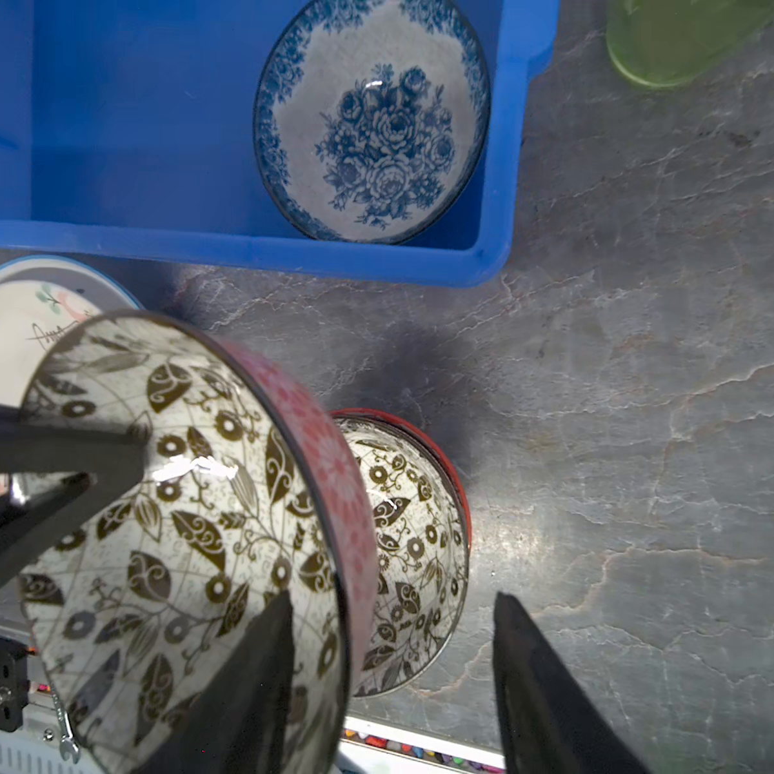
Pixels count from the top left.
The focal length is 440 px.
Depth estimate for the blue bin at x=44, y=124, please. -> That's 0.318 metres.
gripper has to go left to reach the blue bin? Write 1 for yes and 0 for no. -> 1
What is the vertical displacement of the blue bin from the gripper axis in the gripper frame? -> It's 0.096 metres up.
